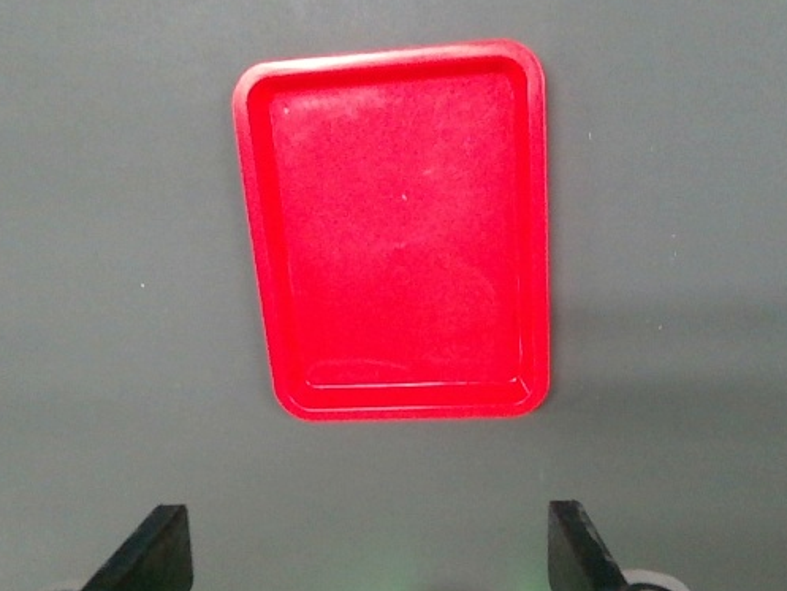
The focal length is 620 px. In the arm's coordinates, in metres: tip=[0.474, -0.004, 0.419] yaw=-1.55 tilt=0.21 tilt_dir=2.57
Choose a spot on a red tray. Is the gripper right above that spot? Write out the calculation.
Red tray: at (393, 162)
Going straight down, the gripper lands at: (452, 259)
Offset right in the picture ≈ -0.053 m
Offset up in the picture ≈ 0.089 m
Picture right, in the arm's axes = (cos(yaw), sin(yaw)) = (cos(-1.55), sin(-1.55)) = (0.021, -1.000)
Picture up, in the arm's axes = (-sin(yaw), cos(yaw)) = (1.000, 0.021)
Move = offset right * picture right + offset up * picture up = -0.053 * (0.021, -1.000) + 0.089 * (1.000, 0.021) = (0.088, 0.055) m
Target = tip + move = (0.474, -0.004) + (0.088, 0.055) = (0.562, 0.051) m
Length of the move = sqrt(0.088^2 + 0.055^2) = 0.104 m
Lined up (within 0.02 m)? 0.104 >= 0.02, so no
